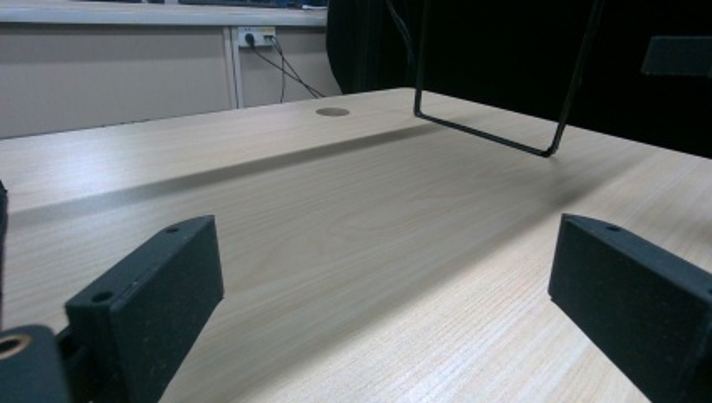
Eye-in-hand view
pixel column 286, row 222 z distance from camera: 23.5 cm
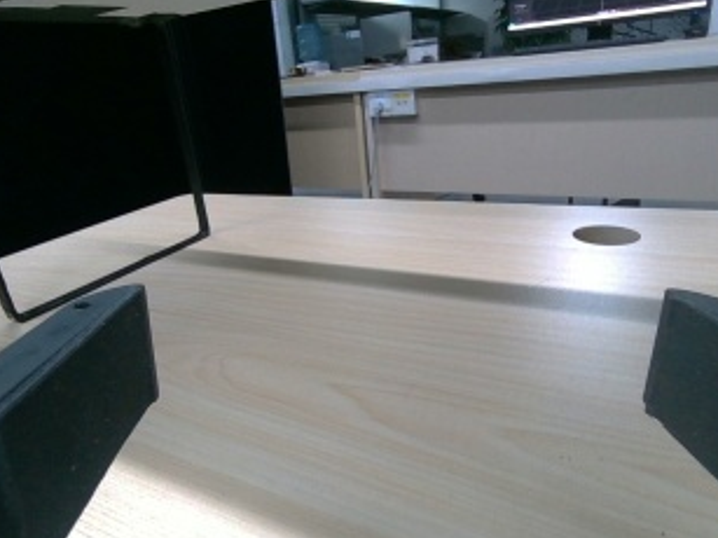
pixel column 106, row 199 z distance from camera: 117.0 cm
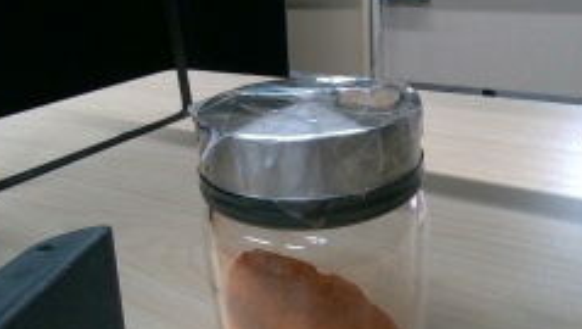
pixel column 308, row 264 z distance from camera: 15.9 cm
